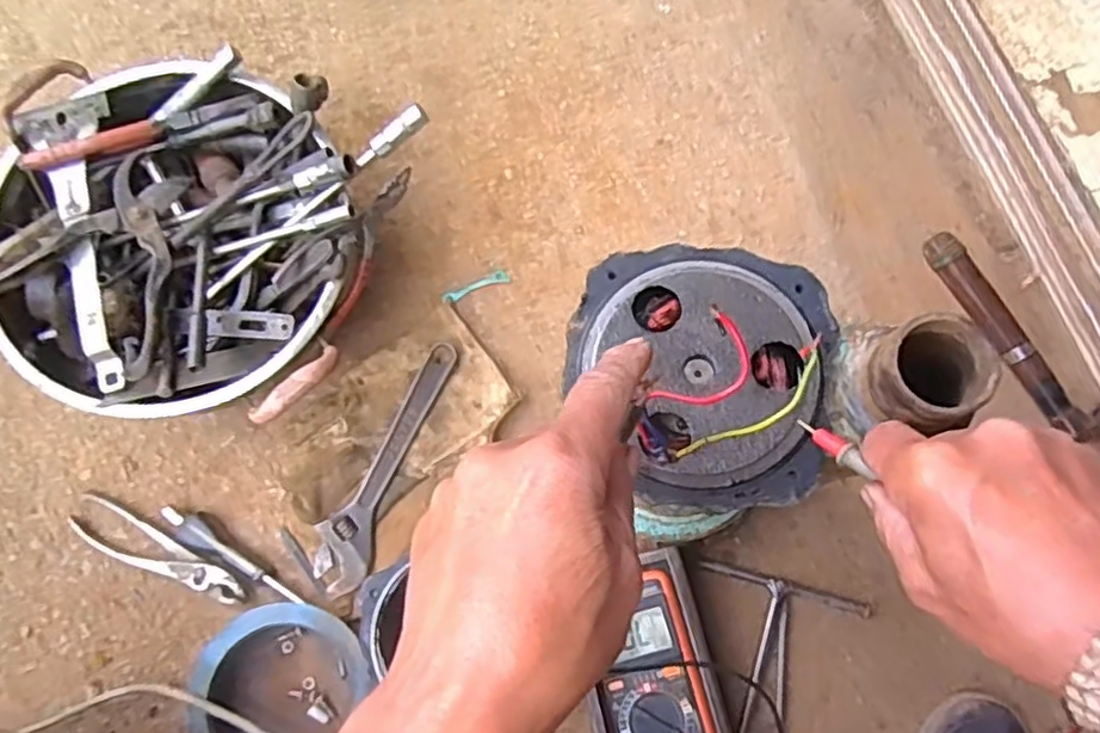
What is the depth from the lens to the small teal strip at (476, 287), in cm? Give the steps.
Edges: (442, 300), (510, 274)
Actual span across the line of sight ≈ 7.3 cm
Span in pixels = sqrt((510 - 442)^2 + (300 - 274)^2) = 73 px
Focal length ≈ 750 px
Depth = focal length * actual span / span in pixels = 750 * 7.3 / 73 = 75.0 cm
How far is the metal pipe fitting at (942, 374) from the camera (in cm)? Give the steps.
Edges: (864, 374), (1002, 374)
Actual span across the line of sight ≈ 6.6 cm
Span in pixels = 1002 - 864 = 138 px
Depth = focal length * actual span / span in pixels = 750 * 6.6 / 138 = 35.9 cm
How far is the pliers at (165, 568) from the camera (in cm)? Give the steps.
Edges: (83, 496), (249, 597)
Actual span across the line of sight ≈ 18.2 cm
Span in pixels = sqrt((249 - 83)^2 + (597 - 496)^2) = 194 px
Depth = focal length * actual span / span in pixels = 750 * 18.2 / 194 = 70.4 cm
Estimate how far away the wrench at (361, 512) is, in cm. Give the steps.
Edges: (435, 345), (328, 599)
Actual span across the line of sight ≈ 25.6 cm
Span in pixels = sqrt((435 - 328)^2 + (599 - 345)^2) = 276 px
Depth = focal length * actual span / span in pixels = 750 * 25.6 / 276 = 69.6 cm
